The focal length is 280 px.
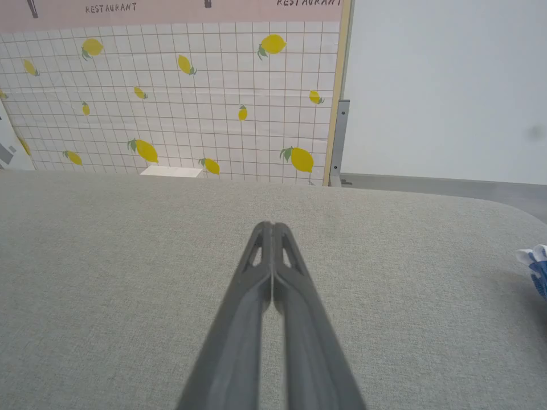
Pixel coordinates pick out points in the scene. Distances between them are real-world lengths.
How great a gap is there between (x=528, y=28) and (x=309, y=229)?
1.03 metres

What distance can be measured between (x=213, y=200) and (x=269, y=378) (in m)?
0.28

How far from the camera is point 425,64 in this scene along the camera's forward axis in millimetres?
931

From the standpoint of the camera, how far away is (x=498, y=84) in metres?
0.93

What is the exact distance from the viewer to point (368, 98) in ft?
3.32

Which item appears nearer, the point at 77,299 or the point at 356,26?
the point at 77,299

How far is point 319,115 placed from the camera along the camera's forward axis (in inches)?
35.57

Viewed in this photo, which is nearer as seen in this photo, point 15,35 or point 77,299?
point 77,299

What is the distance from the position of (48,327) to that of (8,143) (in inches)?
52.67

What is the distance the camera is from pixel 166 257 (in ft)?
1.07

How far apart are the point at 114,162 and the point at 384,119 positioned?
3.481 feet

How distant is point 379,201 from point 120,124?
0.97m

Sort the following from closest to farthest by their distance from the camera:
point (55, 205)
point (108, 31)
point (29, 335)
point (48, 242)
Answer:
point (29, 335), point (48, 242), point (55, 205), point (108, 31)

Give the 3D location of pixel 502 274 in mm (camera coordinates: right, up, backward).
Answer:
(254, -78, -317)

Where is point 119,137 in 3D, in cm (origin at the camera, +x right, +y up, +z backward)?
(-58.6, 25.7, -104.3)

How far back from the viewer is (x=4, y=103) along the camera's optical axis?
103.2 cm

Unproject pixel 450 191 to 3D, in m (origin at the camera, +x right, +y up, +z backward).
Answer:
(0.706, 0.055, -1.143)

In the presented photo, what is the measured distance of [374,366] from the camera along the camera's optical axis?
23.0cm

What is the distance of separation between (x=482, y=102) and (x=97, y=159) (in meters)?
1.45

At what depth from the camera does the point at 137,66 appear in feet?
2.93

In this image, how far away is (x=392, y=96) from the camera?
1.00m

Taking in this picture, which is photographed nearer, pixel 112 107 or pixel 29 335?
pixel 29 335

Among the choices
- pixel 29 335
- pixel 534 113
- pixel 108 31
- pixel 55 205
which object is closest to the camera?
pixel 29 335
